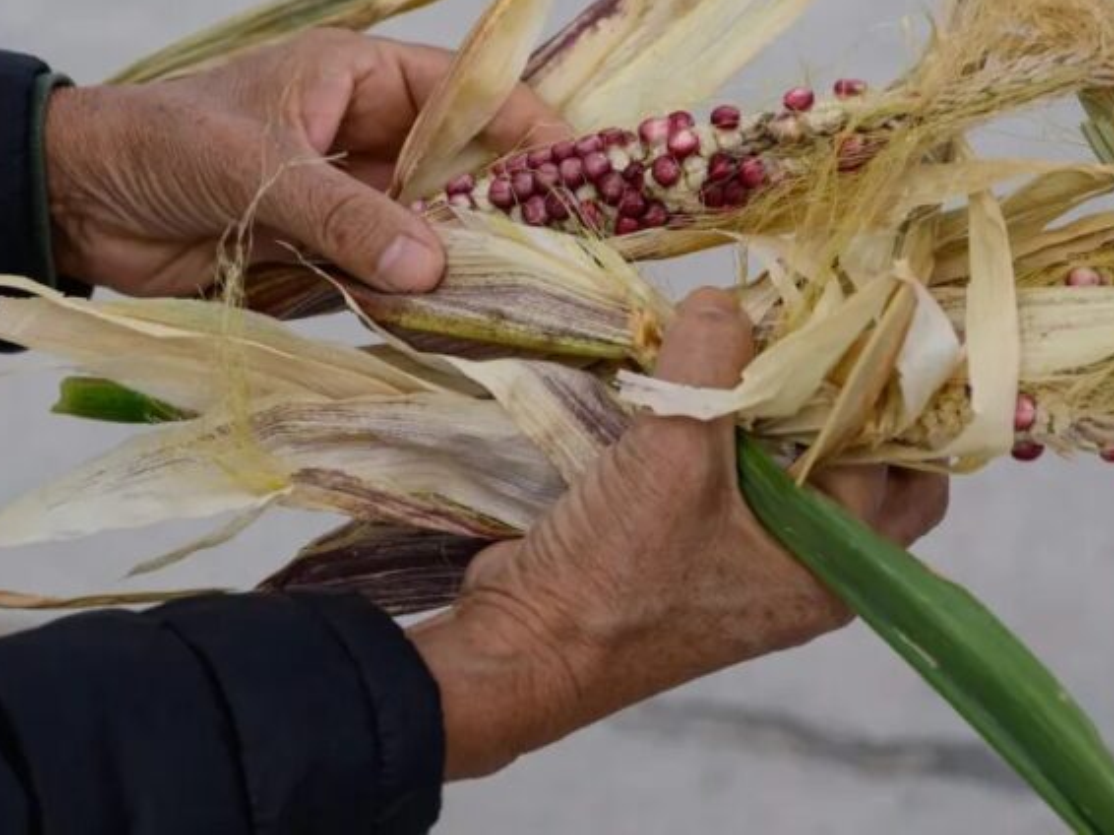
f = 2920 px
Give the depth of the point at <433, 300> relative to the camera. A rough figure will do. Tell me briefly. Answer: About 80 cm.
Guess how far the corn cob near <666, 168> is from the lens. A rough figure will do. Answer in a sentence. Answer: It's about 78 cm away.
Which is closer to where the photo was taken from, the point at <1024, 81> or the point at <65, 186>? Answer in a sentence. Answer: The point at <1024, 81> sits closer.
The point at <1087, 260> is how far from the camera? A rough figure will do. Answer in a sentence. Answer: It's roughly 78 cm from the lens.
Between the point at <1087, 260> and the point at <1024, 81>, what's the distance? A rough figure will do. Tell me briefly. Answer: Around 6 cm, point to point.
